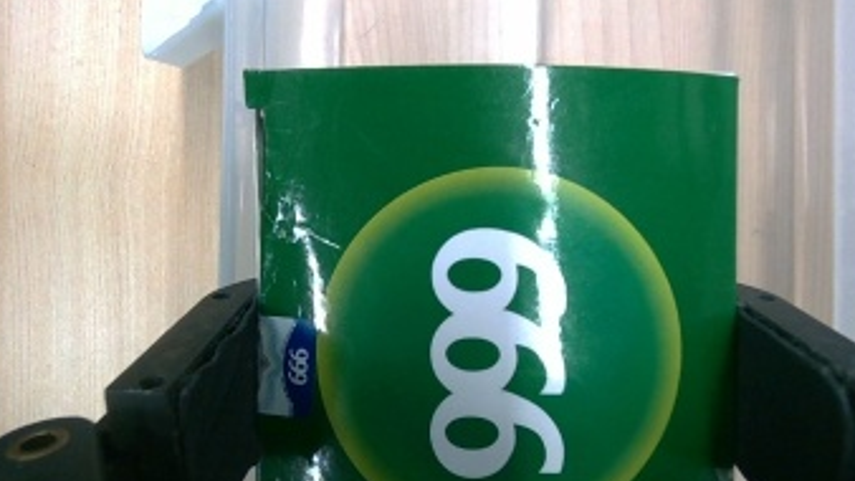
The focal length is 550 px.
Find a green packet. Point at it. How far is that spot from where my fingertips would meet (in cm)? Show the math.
Where the fingertips would meet: pixel (480, 305), depth ≈ 11.2 cm
Green packet: pixel (499, 201), depth ≈ 7.6 cm
Ahead = object depth - fingertip depth = 7.6 - 11.2 = -3.6 cm
Right of the fingertips ≈ 0.0 cm
Down from the fingertips ≈ -1.6 cm
Total distance = √(ahead² + right² + down²) = √((-3.6)² + 0.0² + (-1.6)²) = 3.9 cm
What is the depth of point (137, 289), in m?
0.208
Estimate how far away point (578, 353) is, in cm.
7.8
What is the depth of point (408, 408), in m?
0.079
